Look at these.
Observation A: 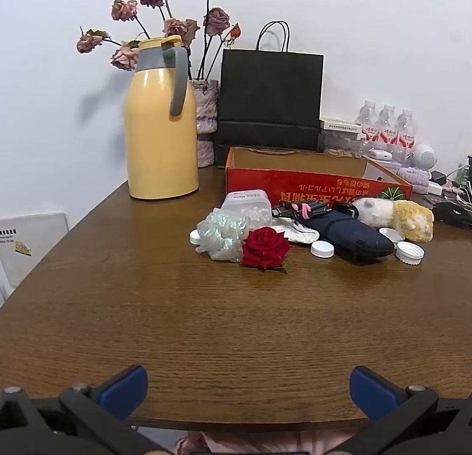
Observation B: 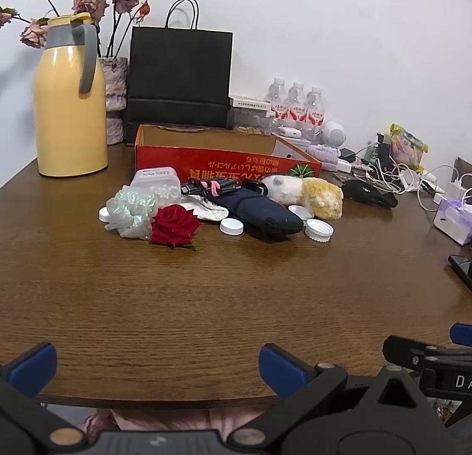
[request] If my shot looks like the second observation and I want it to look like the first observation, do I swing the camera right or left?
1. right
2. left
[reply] 2.
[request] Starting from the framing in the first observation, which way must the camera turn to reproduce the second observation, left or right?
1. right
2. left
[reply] 1.
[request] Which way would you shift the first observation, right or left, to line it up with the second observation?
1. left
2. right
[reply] 1.
